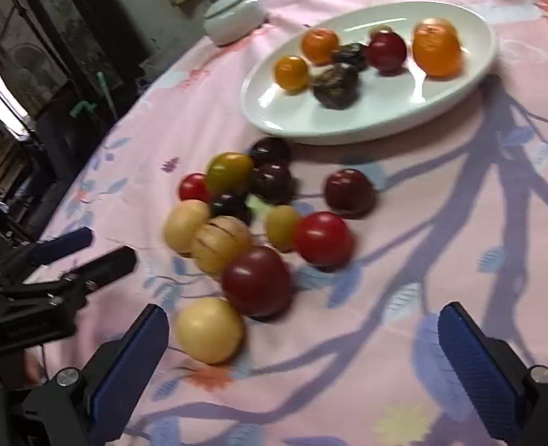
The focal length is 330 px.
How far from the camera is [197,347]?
0.167 meters

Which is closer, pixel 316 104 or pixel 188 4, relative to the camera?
pixel 316 104

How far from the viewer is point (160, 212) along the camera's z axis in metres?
0.317

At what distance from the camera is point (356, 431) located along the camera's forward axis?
122mm

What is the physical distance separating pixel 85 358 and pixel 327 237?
22.0 centimetres

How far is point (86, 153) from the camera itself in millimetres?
1914

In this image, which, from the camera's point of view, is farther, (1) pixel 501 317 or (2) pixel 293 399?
(2) pixel 293 399

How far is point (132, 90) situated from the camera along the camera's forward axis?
159.2 cm

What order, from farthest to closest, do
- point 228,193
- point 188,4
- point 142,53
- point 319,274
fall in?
point 142,53
point 188,4
point 228,193
point 319,274

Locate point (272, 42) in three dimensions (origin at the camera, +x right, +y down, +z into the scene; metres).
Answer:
(-0.007, -0.295, 0.483)

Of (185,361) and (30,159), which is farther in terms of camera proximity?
(30,159)

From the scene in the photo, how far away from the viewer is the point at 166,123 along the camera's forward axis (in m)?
0.464

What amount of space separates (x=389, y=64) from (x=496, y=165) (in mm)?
142

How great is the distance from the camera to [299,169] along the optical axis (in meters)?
0.256

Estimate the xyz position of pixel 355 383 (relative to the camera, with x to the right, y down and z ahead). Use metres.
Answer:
(0.037, 0.076, 0.138)

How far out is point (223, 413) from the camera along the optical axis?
0.461 feet

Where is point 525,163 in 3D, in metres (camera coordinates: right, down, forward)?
(0.155, -0.037, 0.157)

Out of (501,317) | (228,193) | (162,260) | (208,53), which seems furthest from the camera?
(208,53)

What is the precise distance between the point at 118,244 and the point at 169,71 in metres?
0.482

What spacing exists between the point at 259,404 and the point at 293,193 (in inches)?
5.84

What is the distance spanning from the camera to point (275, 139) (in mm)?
258

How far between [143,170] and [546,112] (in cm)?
43.4

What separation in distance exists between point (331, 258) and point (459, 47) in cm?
20.1
